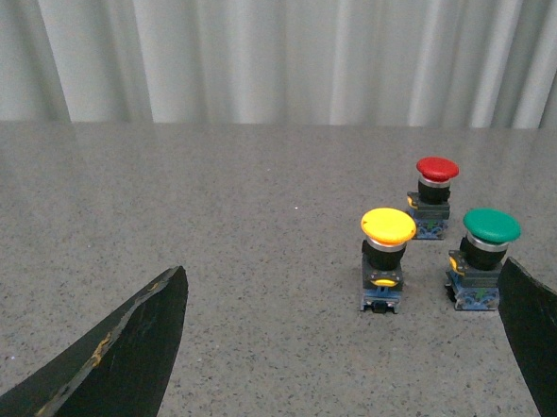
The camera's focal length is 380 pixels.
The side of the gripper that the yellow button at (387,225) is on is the right.
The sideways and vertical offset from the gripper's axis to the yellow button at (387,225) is 5 centimetres right and 8 centimetres down.
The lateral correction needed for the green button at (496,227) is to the right.
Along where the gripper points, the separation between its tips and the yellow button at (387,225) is 14 centimetres.
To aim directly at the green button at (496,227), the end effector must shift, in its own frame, down.
